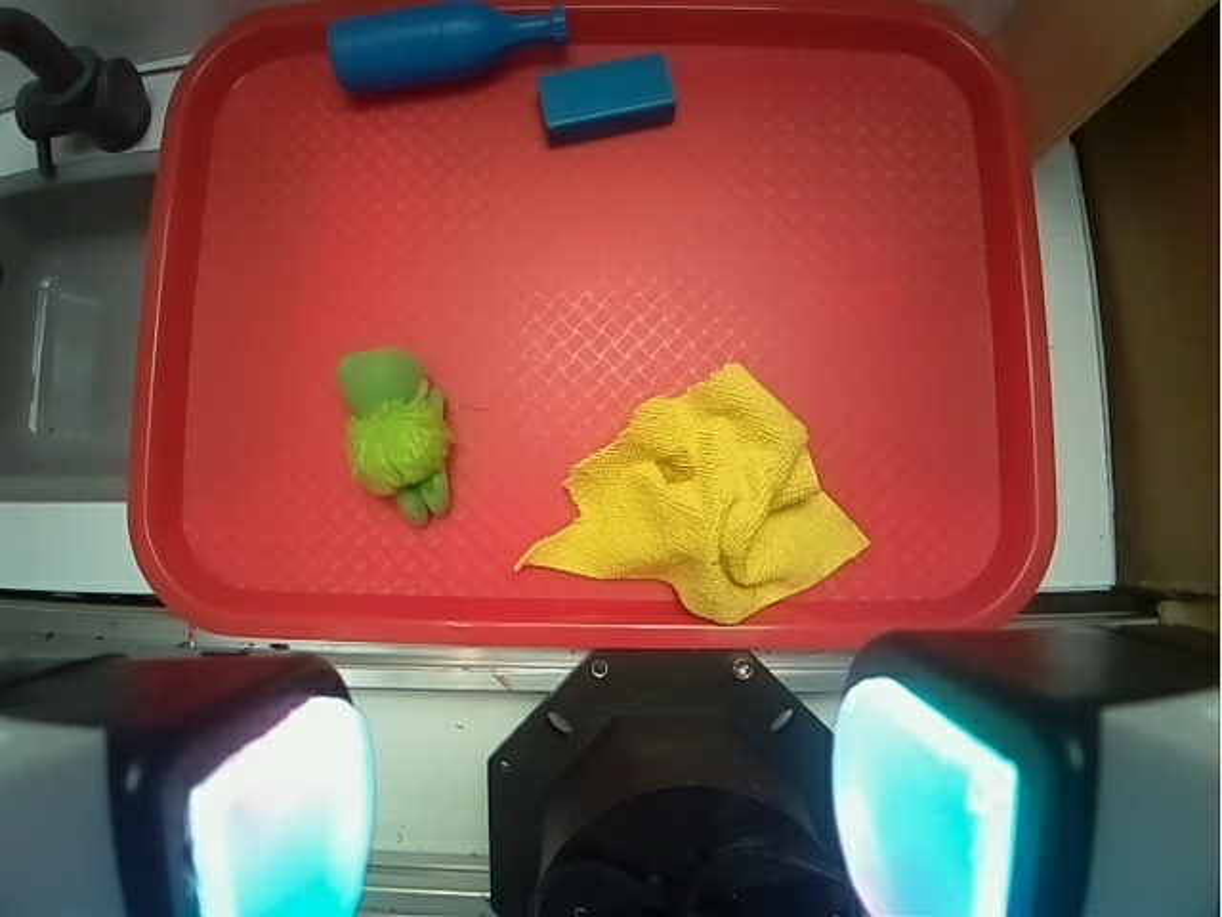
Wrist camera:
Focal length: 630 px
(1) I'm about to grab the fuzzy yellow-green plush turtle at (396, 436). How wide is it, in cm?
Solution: ~4.5 cm
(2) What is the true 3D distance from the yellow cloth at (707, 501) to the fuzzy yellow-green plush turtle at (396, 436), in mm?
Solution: ~133 mm
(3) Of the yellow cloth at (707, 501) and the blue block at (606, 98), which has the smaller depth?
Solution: The yellow cloth
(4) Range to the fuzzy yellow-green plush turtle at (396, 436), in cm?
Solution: ~26.7 cm
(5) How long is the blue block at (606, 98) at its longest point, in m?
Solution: ~0.064 m
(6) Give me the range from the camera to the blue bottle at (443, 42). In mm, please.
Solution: ~290 mm
